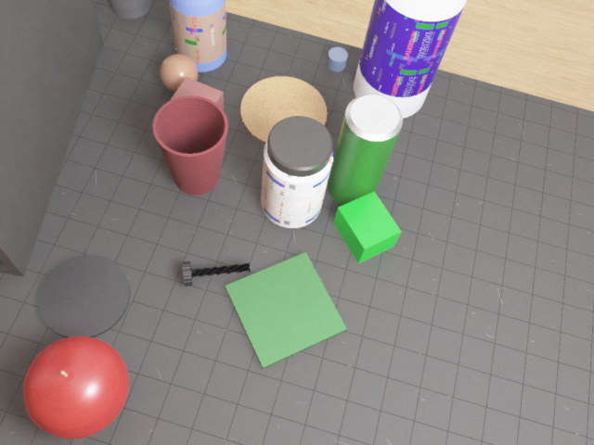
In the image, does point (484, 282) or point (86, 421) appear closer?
point (86, 421)

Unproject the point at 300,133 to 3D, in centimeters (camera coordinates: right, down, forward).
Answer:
(0.3, -8.1, 56.3)

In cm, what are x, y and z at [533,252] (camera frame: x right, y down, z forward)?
(25.3, 3.2, 66.0)

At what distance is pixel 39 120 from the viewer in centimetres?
58.7

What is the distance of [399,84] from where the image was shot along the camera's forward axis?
67.2cm

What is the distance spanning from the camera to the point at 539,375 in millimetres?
598

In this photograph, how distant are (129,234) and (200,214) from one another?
7.5 cm

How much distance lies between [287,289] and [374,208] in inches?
4.79

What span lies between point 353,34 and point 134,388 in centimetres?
162.8

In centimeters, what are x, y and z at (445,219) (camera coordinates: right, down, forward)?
(16.1, -0.4, 67.0)

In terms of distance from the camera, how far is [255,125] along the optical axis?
2.299 feet

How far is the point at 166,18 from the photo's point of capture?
76.9cm

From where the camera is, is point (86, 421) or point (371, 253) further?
point (371, 253)

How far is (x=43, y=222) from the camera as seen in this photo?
629 millimetres

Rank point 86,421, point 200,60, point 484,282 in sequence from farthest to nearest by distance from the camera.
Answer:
1. point 200,60
2. point 484,282
3. point 86,421

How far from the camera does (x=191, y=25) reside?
0.67m

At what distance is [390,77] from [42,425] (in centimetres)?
47.5

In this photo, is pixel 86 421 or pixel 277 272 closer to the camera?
pixel 86 421

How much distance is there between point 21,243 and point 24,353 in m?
0.10

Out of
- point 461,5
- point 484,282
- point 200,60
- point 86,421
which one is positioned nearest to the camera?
point 86,421

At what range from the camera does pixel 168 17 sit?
77.0 centimetres

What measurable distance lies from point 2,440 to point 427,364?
1.276 ft

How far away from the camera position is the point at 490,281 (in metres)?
0.64
